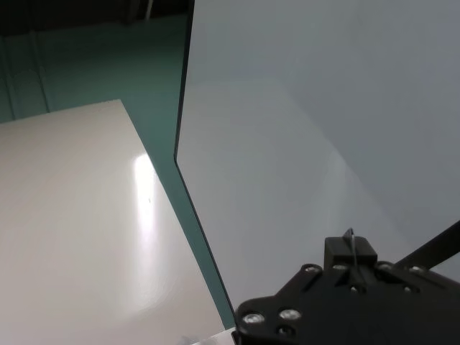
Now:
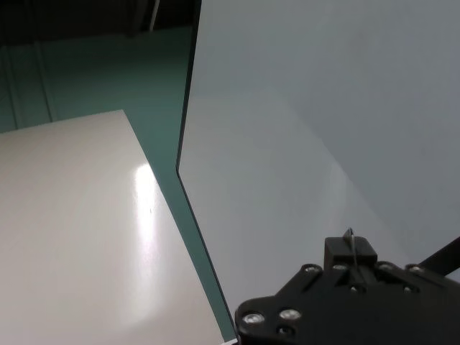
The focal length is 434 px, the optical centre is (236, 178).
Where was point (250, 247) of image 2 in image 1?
[248, 237]
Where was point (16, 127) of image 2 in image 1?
[13, 118]
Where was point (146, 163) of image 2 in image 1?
[144, 153]
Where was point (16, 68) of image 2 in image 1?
[12, 59]
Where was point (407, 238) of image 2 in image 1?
[403, 227]
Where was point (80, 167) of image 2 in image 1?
[78, 158]
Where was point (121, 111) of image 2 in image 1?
[119, 100]
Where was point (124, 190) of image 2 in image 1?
[123, 181]
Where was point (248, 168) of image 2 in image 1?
[245, 158]
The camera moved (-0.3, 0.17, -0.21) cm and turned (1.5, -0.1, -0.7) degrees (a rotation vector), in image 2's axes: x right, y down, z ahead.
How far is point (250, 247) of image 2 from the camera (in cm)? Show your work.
Match in image 1: (248, 237)
Lens distortion: small
Without the rotation = (248, 237) rotated by (-1.5, 0.1, 0.7) degrees = (248, 249)
Shift in x = 248 - 250 = -2 px, too small to triangulate
Depth by eye ≈ 66.0 cm
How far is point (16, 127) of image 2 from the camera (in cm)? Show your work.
Match in image 1: (13, 118)
Lens distortion: small
Without the rotation = (13, 118) rotated by (-1.5, 0.1, 0.7) degrees = (15, 127)
Shift in x = 15 - 16 = -1 px, too small to triangulate
Depth by eye ≈ 186.9 cm
